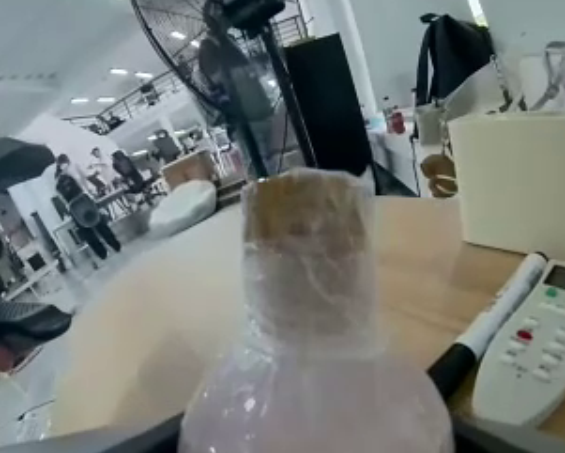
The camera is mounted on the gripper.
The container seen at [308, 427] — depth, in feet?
0.2 ft

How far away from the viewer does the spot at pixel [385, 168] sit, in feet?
7.3 ft

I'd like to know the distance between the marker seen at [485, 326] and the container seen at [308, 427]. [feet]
0.4 ft

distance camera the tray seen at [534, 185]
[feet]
0.5 ft

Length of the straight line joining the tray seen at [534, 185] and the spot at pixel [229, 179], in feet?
14.3 ft

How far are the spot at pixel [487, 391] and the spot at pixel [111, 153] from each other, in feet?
18.7 ft

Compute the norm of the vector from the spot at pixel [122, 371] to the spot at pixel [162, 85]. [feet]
16.5 ft

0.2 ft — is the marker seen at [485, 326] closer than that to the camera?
nope

